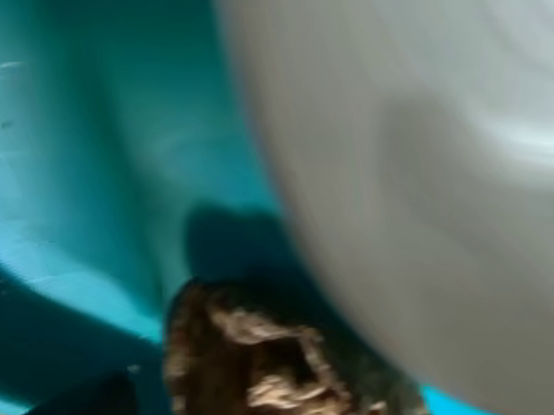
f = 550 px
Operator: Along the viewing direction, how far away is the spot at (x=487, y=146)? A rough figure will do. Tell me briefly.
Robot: About 3 in from the camera.
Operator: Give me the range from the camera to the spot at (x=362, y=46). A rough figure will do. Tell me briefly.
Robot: 3 in or so.
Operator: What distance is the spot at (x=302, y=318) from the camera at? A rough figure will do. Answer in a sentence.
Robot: It's roughly 4 in from the lens.
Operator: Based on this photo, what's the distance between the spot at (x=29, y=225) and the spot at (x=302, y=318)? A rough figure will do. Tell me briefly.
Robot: Looks like 2 in.
